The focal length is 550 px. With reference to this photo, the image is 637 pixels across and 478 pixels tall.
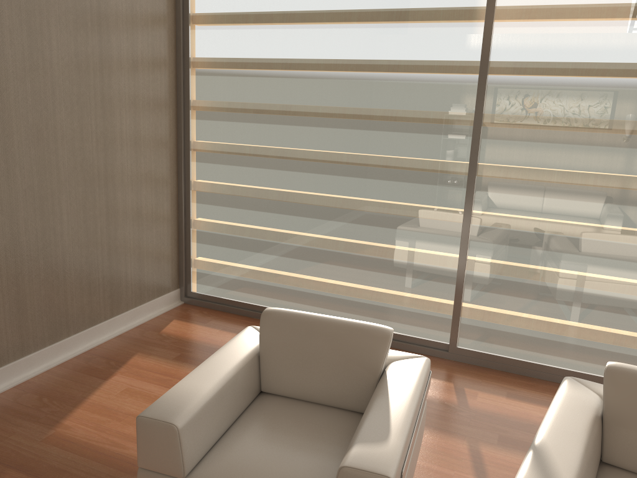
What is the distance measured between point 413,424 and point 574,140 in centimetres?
204

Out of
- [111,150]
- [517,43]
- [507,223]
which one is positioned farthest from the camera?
[111,150]

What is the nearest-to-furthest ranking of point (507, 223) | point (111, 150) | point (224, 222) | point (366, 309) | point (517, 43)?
point (517, 43) < point (507, 223) < point (111, 150) < point (366, 309) < point (224, 222)

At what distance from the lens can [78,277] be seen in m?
3.51

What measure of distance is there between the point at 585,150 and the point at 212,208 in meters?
2.60

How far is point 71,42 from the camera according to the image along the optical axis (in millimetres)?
3219

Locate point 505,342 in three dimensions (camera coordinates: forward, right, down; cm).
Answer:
(354, 120, 66)

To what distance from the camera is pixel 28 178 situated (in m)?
3.08

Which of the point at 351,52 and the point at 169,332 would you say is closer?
the point at 351,52

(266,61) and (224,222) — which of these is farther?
(224,222)

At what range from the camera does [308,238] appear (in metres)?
3.98

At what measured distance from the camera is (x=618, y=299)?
323 cm

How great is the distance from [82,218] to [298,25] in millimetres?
1892

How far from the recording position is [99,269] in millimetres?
3661

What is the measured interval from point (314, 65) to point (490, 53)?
44.9 inches

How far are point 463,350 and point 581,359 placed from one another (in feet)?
2.31

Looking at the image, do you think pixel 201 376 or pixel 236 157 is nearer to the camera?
pixel 201 376

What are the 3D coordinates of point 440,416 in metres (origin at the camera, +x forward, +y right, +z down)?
(3.02, 0.67, 0.97)

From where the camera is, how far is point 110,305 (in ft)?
12.5

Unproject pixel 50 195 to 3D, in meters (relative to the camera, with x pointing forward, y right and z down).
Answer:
(3.22, -1.57, -0.26)

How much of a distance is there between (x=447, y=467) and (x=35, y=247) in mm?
2527

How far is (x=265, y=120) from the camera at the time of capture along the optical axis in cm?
393

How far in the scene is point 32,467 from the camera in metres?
2.44
